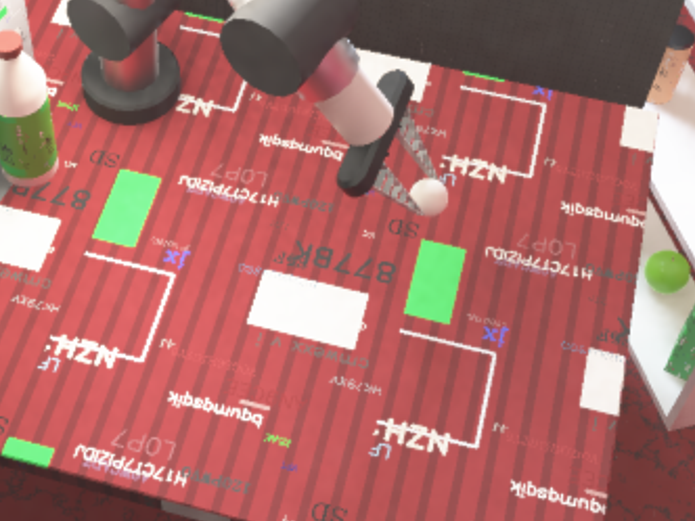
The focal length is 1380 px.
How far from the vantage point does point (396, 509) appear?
134.9 centimetres

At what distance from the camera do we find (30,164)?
149.2 cm

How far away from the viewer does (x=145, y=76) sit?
1.556m

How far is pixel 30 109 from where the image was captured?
142.1 centimetres

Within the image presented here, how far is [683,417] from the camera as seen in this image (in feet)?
7.302

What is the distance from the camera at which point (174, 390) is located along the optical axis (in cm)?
140.0
